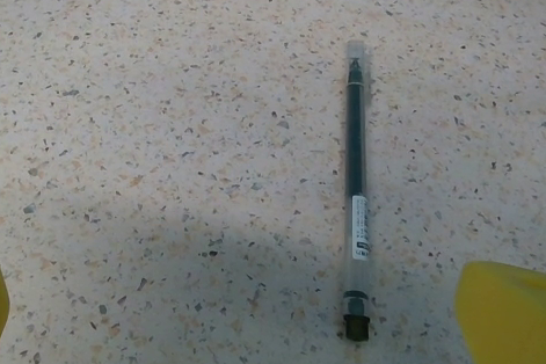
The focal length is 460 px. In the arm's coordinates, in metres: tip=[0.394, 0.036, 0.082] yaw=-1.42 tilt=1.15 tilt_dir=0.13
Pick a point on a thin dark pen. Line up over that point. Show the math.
Thin dark pen: pixel (357, 183)
Where the gripper would land: (216, 362)
Error right in the image ≈ 0.058 m
Error up in the image ≈ 0.066 m
Image right, in the arm's axes = (cos(yaw), sin(yaw)) = (cos(-1.42), sin(-1.42)) = (0.150, -0.989)
Image up, in the arm's axes = (-sin(yaw), cos(yaw)) = (0.989, 0.150)
Move = error right × image right + error up × image up = 0.058 × (0.150, -0.989) + 0.066 × (0.989, 0.150) = (0.074, -0.047) m
New position = tip + move = (0.394, 0.036) + (0.074, -0.047) = (0.468, -0.011) m
Length of the move = √(0.074² + (-0.047)²) = 0.088 m
Lined up before moving (within 0.02 m)? 0.088 ≥ 0.02, so no
